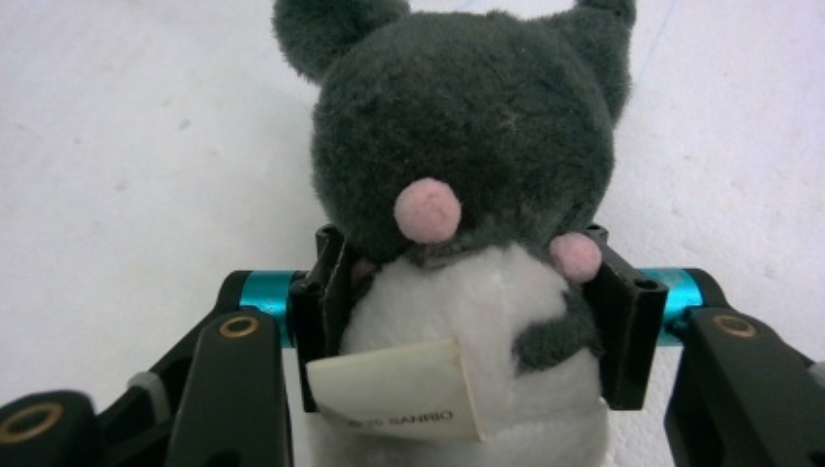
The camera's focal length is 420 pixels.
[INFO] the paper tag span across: 14 millimeters
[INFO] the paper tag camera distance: 62 millimeters
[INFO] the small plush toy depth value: 69 millimeters
